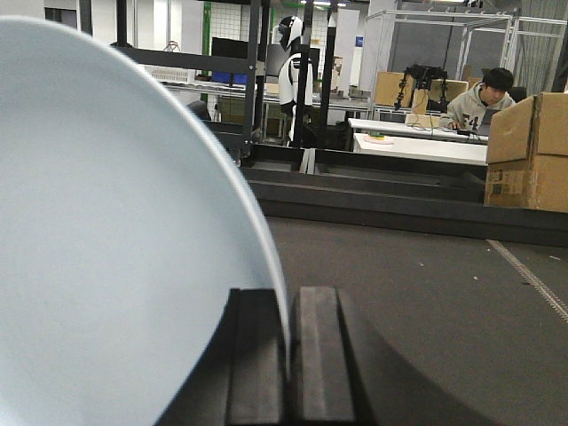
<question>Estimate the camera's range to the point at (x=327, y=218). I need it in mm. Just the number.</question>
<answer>1103</answer>
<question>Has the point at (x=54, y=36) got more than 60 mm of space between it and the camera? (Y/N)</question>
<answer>Y.</answer>
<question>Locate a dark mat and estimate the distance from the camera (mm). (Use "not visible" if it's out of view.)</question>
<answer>(x=427, y=284), 805 mm</answer>
